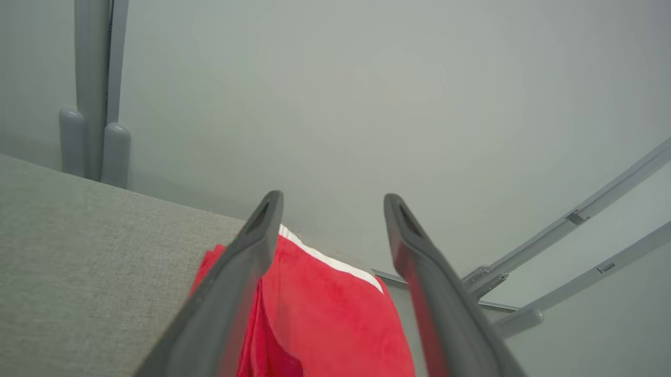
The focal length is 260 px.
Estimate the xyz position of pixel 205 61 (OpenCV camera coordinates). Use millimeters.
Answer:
(-194, -188, 387)

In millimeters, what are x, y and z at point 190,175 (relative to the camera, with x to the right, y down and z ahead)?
(-290, -20, 517)

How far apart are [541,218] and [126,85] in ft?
3.239

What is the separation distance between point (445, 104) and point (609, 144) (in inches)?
17.35

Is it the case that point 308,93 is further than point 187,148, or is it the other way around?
point 187,148

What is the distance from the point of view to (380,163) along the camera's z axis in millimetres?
538

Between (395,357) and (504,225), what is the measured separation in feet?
2.136

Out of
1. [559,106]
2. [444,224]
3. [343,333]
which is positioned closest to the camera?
[343,333]

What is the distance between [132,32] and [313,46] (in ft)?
0.846

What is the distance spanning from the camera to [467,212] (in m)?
0.656

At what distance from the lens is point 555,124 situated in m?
0.514

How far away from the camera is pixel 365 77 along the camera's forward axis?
424 millimetres

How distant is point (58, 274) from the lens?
0.161m

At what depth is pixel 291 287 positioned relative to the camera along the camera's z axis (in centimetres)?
21.5

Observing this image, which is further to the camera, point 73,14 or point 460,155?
point 460,155

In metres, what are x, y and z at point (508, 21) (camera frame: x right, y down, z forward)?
(0.274, -0.257, 0.393)

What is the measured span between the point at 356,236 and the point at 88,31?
63.8cm

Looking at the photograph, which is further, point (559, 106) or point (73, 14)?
point (559, 106)

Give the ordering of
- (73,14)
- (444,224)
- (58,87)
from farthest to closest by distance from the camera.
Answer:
1. (444,224)
2. (58,87)
3. (73,14)

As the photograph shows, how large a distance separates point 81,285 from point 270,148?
1.180ft

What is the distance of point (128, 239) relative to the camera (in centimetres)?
20.6

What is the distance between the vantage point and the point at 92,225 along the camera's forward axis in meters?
0.199

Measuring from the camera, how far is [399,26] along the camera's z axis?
382 mm
